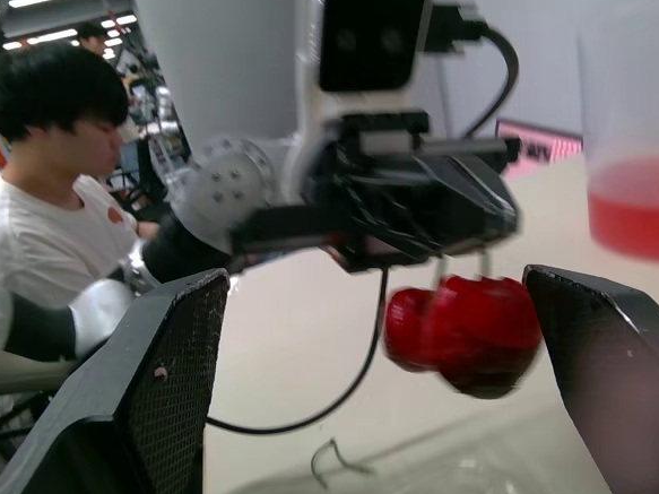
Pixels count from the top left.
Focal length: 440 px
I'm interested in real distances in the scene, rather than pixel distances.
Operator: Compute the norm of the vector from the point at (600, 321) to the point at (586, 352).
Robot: The distance is about 0.7 centimetres.
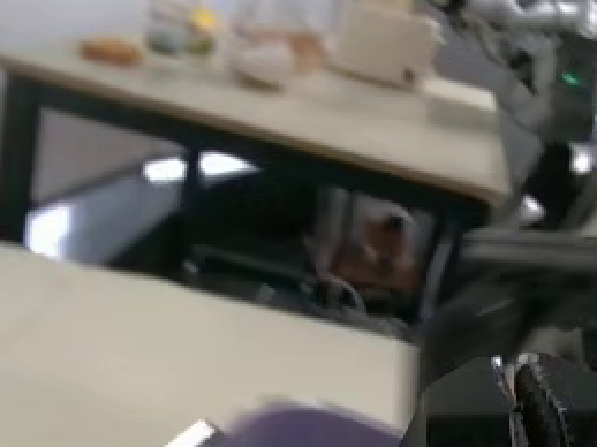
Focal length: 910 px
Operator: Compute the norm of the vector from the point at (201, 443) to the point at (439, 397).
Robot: The distance is about 31.5 centimetres.
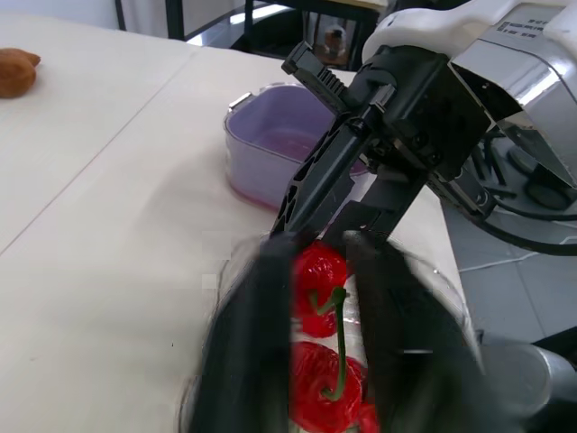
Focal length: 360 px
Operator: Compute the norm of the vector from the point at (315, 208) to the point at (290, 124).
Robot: The distance is about 32.3 centimetres.
